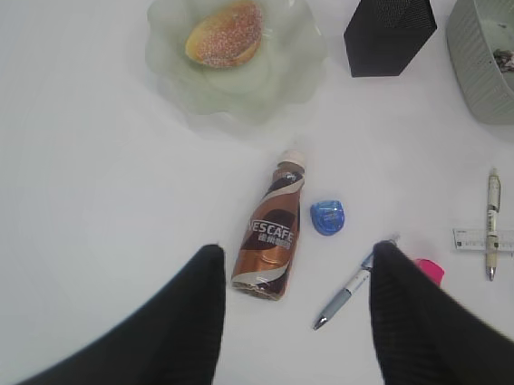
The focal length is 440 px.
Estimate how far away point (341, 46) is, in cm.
62.8
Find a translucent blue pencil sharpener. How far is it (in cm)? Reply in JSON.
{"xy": [327, 214], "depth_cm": 51.4}
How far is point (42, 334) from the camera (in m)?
0.44
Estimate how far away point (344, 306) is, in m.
0.50
